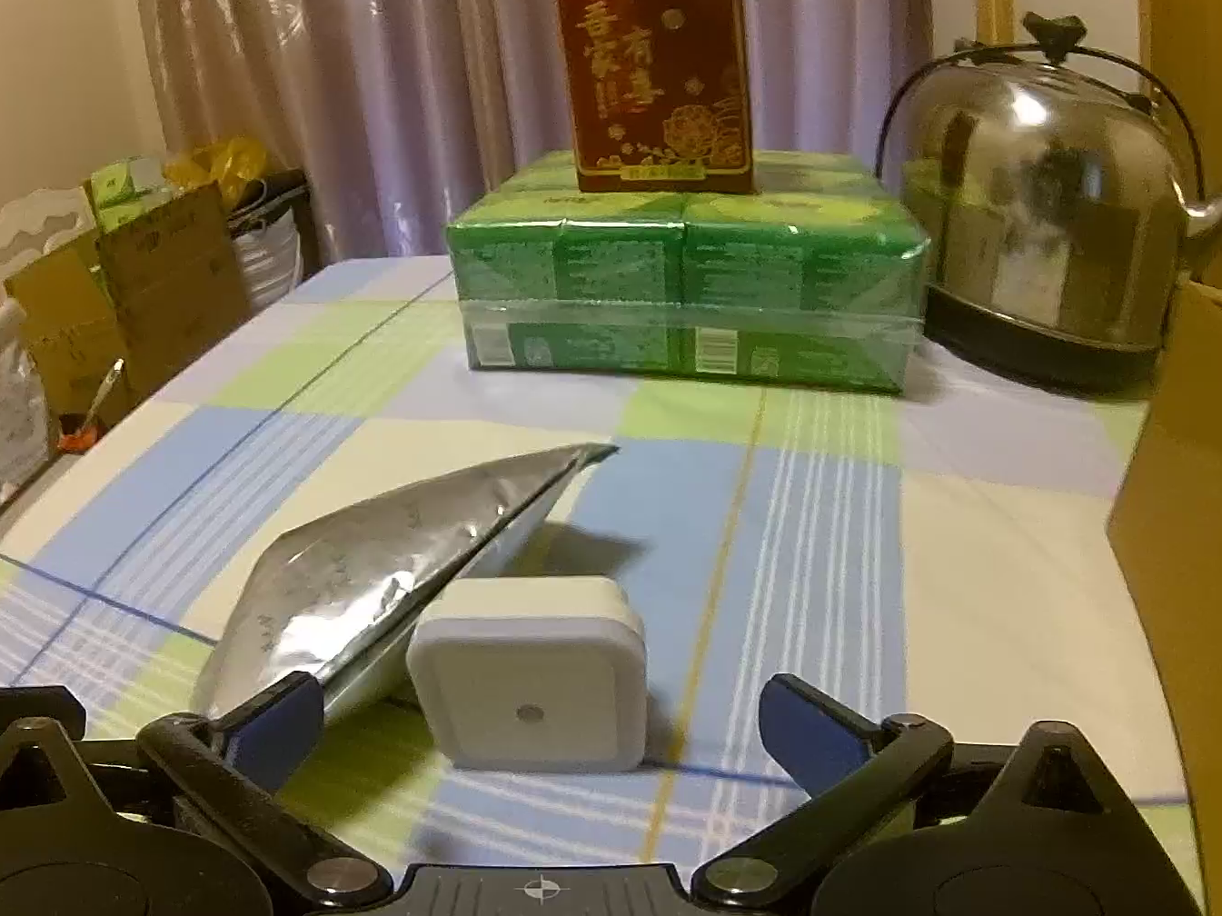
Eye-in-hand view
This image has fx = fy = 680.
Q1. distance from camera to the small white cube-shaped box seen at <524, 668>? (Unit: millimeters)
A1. 171 mm

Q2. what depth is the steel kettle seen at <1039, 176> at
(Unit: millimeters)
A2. 284 mm

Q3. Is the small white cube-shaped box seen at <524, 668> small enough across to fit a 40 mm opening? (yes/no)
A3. no

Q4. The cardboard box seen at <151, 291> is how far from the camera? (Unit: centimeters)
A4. 94.9 cm

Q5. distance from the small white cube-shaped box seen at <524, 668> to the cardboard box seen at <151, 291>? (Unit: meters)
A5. 1.086 m

